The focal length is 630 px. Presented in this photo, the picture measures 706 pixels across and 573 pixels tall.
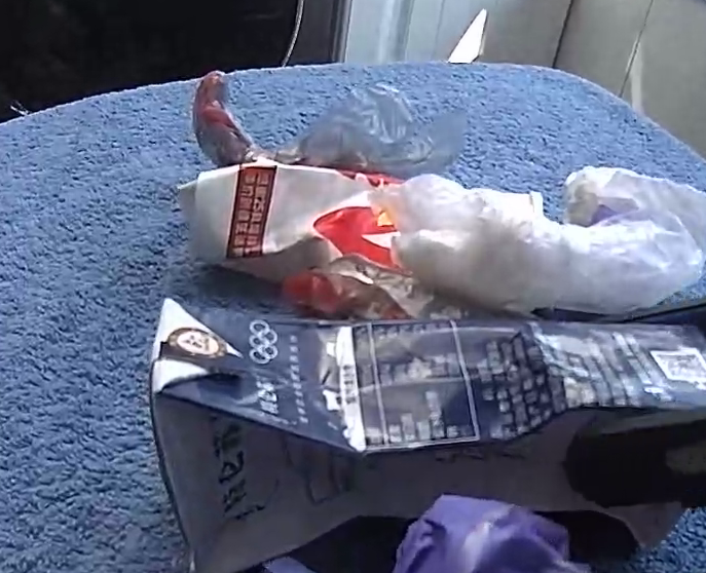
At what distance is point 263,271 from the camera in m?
0.223

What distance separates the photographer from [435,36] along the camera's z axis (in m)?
0.959

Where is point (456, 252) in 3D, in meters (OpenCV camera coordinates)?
(0.027, -0.009, 0.167)

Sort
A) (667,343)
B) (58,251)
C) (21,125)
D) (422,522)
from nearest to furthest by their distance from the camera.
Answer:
(422,522), (667,343), (58,251), (21,125)

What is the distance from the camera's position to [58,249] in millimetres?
248

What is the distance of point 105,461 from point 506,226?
12.6 centimetres

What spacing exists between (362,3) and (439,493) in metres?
0.886

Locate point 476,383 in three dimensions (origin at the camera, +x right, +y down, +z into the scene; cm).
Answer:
(2.6, 2.0, 13.0)

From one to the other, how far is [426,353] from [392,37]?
2.924 feet

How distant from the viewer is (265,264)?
0.718 feet

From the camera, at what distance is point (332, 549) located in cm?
13.2

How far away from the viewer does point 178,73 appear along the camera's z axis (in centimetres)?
78.5

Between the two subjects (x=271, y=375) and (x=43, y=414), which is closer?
(x=271, y=375)

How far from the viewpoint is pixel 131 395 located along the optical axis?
18.4cm

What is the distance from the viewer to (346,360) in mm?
138

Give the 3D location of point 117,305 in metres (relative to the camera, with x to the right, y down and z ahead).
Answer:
(-0.083, 0.003, 0.215)

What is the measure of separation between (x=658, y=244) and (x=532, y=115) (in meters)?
0.240

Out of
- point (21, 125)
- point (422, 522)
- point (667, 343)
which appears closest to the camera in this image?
point (422, 522)

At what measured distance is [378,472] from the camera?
0.125 m

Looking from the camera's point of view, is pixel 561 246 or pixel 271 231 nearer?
pixel 561 246

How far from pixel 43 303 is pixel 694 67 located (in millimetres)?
892

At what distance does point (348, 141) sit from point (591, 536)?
177 mm
